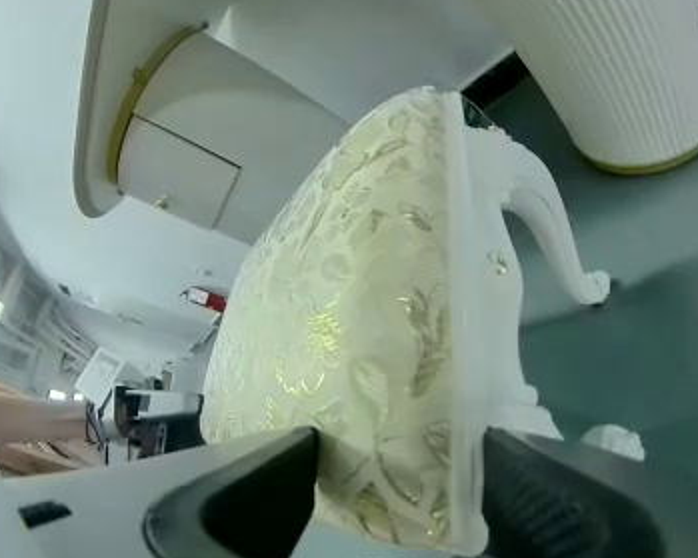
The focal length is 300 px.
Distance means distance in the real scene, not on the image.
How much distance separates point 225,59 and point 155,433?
2.075ft

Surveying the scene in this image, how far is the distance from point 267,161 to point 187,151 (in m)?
0.151

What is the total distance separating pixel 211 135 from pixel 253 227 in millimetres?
206

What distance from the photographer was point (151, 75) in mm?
430

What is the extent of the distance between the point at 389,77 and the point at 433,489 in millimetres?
923

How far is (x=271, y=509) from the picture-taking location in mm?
69

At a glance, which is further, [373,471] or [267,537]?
[373,471]

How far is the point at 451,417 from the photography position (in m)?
0.078

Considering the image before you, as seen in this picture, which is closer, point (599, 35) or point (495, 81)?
point (599, 35)

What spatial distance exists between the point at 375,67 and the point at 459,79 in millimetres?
234

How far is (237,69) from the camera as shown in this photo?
519 mm

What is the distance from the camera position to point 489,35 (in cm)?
58.7

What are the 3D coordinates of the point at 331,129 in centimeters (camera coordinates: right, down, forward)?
(-4.5, -33.2, 63.6)

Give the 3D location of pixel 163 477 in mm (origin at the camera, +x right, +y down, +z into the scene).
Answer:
(-42, 42, 55)

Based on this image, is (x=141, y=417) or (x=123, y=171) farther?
(x=123, y=171)

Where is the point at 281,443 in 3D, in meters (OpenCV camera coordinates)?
(-0.020, 0.046, 0.079)

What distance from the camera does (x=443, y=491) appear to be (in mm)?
72

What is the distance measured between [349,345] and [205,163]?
0.566 metres

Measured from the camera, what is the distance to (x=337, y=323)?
0.360 ft

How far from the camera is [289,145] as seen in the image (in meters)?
0.582

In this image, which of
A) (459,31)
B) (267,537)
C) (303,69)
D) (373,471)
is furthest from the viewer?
(303,69)

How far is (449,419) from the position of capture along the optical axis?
0.078 meters

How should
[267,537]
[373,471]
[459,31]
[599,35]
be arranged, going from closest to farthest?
[267,537], [373,471], [599,35], [459,31]
